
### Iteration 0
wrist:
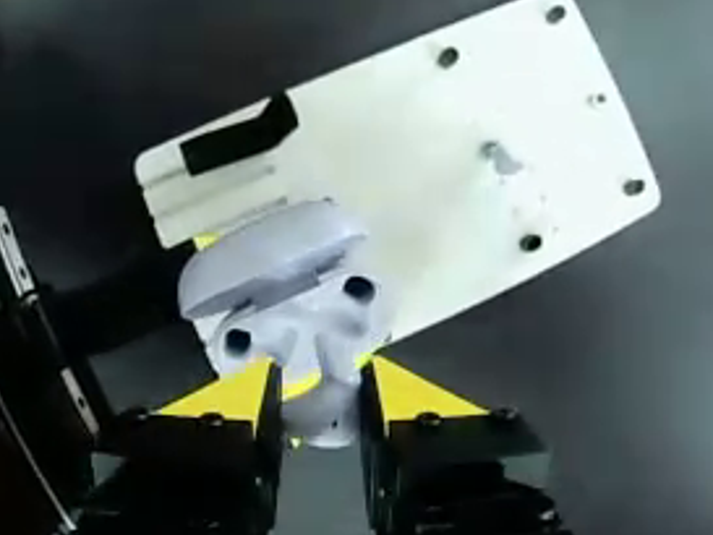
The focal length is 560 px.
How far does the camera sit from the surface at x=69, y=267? 0.321 meters
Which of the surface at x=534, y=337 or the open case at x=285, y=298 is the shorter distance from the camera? The open case at x=285, y=298
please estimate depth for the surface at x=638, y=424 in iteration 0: 0.338 meters
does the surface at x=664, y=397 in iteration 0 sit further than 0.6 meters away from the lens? No

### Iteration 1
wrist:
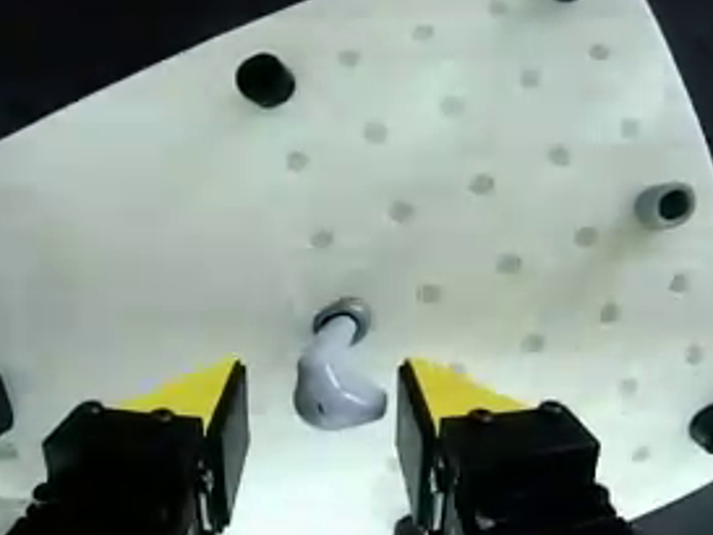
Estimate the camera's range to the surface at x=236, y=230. 0.136 meters

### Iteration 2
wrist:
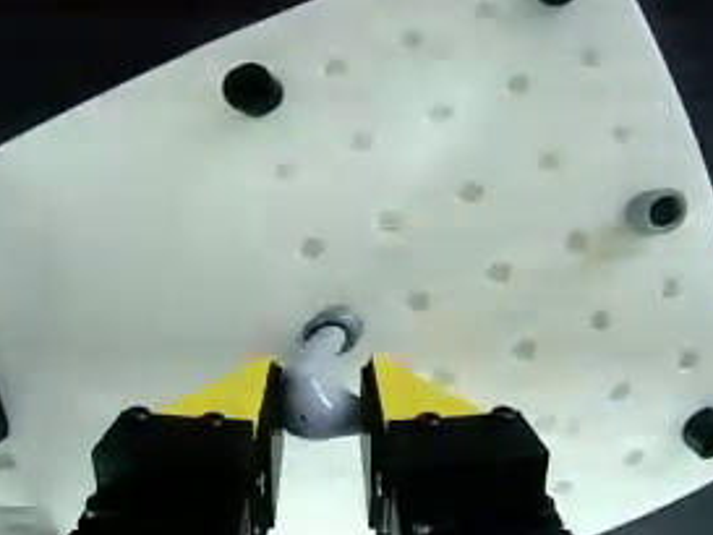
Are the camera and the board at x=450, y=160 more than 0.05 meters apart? Yes
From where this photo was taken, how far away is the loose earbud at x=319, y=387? 0.098 meters
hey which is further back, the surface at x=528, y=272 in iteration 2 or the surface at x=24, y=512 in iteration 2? The surface at x=24, y=512 in iteration 2
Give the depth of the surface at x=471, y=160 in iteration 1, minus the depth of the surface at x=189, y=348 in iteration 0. -0.200 meters
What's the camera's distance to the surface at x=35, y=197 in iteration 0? 0.317 meters
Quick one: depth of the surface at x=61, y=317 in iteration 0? 0.151 meters
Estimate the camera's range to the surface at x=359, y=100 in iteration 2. 0.128 meters
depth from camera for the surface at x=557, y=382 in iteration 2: 0.126 meters
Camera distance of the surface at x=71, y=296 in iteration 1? 0.145 meters
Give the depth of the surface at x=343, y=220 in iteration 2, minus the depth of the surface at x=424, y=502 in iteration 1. 0.039 meters
